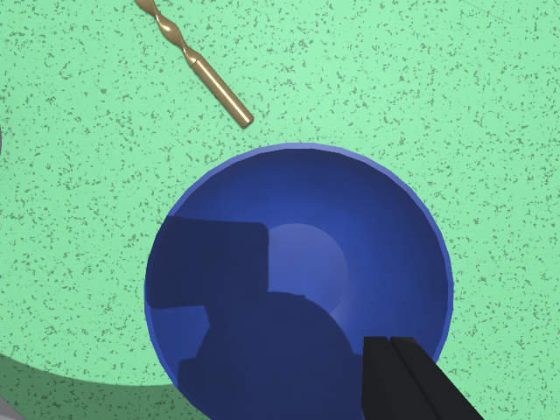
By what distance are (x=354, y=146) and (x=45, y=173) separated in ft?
0.630

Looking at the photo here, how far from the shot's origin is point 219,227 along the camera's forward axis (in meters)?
0.301

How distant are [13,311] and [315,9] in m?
0.266

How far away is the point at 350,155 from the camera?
25.8cm

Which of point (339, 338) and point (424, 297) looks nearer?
point (424, 297)

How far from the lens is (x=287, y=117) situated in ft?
1.019

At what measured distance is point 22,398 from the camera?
32.7 cm

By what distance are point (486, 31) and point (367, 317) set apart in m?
0.189

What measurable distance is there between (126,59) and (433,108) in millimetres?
190

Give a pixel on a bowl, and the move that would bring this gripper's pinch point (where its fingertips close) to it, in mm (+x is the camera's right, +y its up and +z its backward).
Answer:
[292, 282], offset (-20, -3, -187)

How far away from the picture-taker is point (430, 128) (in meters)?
0.313

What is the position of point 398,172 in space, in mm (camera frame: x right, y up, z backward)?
(74, 23, -315)

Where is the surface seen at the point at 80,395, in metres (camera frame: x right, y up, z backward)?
(-0.130, -0.120, -0.328)

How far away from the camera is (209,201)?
28.3 cm

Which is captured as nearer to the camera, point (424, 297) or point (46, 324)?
point (424, 297)

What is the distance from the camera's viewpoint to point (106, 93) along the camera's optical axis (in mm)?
308

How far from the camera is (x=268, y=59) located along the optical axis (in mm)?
307

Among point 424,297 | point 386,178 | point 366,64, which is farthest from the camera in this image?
point 366,64
